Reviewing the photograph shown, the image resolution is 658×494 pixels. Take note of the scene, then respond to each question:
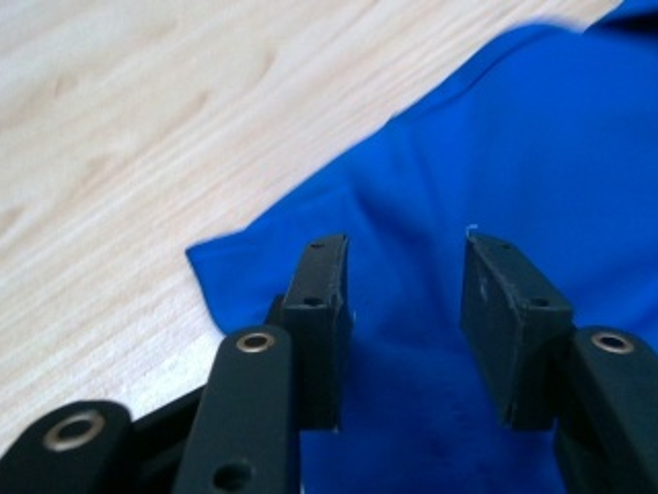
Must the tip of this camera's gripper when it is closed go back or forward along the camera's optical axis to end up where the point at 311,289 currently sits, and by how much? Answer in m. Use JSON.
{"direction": "back", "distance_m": 0.033}

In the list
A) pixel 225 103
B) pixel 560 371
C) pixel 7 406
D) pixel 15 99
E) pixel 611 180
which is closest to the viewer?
pixel 560 371

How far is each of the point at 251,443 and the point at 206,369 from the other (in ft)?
0.282

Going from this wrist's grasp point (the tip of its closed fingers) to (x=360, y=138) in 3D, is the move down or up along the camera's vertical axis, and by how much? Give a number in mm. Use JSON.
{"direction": "up", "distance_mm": 47}

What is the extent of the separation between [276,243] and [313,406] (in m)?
0.066

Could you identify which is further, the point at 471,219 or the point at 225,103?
the point at 225,103

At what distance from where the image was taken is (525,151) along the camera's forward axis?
133mm

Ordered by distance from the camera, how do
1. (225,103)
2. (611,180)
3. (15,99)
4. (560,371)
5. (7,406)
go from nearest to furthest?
(560,371), (611,180), (7,406), (225,103), (15,99)

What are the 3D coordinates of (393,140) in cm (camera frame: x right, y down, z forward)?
(2.2, -3.6, 15.0)

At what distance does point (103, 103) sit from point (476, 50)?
158 mm

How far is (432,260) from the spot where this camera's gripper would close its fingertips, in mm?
10

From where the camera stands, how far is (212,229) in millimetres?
155

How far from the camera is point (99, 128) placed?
0.193 metres

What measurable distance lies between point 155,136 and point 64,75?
7.3 centimetres

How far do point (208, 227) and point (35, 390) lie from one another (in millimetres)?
70

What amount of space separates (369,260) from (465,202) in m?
0.032

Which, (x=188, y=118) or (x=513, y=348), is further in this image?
(x=188, y=118)

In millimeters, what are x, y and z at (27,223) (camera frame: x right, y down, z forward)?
(-112, -9, 174)

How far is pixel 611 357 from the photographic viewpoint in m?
0.061

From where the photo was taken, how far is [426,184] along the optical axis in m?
0.131

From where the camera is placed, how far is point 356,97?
0.172m

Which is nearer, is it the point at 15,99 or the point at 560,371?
the point at 560,371

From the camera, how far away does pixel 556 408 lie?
0.071 meters

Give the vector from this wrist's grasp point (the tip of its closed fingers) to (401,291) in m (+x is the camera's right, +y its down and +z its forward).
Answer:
(0.000, 0.004, 0.001)

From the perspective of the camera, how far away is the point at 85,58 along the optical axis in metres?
0.220

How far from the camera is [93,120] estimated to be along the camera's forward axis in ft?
0.645

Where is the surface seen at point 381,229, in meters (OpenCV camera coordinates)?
(0.015, -0.005, 0.127)
